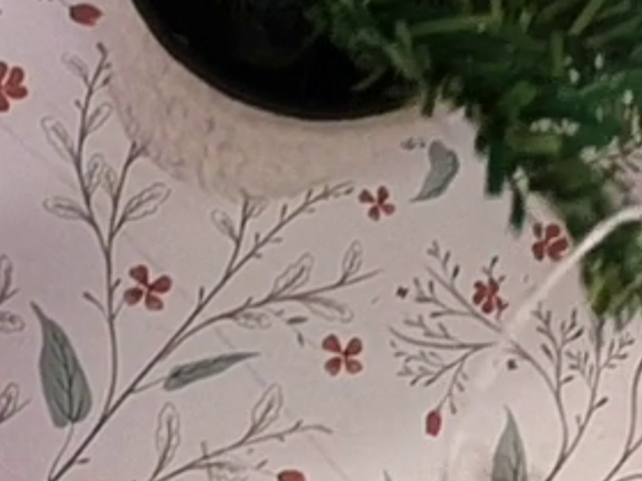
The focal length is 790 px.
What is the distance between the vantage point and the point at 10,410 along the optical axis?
8.04 inches

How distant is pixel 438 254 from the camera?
266 millimetres

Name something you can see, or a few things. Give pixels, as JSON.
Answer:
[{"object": "white thread", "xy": [567, 261]}]

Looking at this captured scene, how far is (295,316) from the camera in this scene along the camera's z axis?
242mm

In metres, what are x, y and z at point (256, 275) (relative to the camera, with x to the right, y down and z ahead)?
(-0.020, 0.011, 0.242)

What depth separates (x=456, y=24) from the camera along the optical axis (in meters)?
0.123

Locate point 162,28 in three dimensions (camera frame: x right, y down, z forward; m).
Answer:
(-0.039, -0.050, 0.183)

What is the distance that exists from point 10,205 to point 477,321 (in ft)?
0.506

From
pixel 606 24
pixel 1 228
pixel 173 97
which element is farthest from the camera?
pixel 1 228

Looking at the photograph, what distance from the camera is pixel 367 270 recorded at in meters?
0.255

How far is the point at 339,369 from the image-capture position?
240mm

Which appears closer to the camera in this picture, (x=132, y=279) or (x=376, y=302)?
(x=132, y=279)

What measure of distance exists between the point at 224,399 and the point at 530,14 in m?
0.147

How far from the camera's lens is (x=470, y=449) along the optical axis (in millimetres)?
244

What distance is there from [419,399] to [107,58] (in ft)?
0.490

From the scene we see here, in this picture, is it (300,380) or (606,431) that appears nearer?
(300,380)

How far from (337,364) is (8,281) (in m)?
0.101

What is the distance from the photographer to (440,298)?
26.0 centimetres
